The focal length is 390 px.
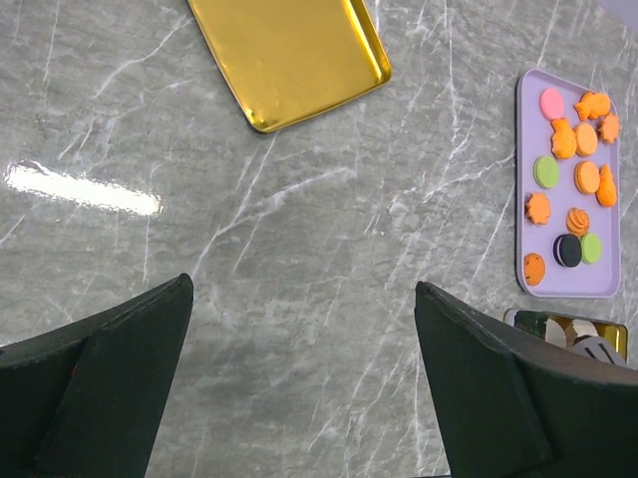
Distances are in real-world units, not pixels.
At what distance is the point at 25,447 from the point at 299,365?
0.316 m

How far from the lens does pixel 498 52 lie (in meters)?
0.510

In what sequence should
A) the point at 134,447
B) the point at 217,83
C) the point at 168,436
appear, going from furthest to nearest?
the point at 217,83, the point at 168,436, the point at 134,447

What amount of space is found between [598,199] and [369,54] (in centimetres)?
42.6

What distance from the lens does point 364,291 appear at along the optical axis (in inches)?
15.93

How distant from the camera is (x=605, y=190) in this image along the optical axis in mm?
574

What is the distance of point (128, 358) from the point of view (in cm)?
10.0

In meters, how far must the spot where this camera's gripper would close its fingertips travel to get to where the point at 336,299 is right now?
0.246

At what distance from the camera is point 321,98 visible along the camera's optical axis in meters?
0.391

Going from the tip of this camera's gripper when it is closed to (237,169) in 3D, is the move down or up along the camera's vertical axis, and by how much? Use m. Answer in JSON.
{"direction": "up", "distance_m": 0.083}

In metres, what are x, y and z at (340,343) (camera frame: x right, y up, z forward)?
(0.023, -0.101, 0.390)

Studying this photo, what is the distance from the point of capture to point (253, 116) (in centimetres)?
36.1

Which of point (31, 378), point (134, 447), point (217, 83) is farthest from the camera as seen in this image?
point (217, 83)

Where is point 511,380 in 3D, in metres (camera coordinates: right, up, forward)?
(0.038, -0.027, 0.076)

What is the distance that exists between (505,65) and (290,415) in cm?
50.8

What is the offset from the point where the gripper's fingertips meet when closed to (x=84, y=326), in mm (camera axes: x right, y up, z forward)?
(-52, -3, -54)

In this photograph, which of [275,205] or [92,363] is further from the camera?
[275,205]

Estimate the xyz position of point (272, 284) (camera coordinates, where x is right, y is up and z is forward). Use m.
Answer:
(-0.042, -0.040, 0.363)

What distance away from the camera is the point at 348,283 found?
0.397m

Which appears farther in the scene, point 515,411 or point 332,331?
point 332,331

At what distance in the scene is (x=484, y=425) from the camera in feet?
0.286

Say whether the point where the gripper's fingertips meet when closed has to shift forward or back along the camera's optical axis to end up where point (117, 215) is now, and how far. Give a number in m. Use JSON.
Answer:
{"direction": "forward", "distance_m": 0.161}

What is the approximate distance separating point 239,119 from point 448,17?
307 mm

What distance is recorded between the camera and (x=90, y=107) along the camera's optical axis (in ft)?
1.005

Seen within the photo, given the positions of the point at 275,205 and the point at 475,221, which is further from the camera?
the point at 475,221

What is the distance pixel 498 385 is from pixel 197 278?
291 millimetres

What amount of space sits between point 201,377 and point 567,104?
60.7 centimetres
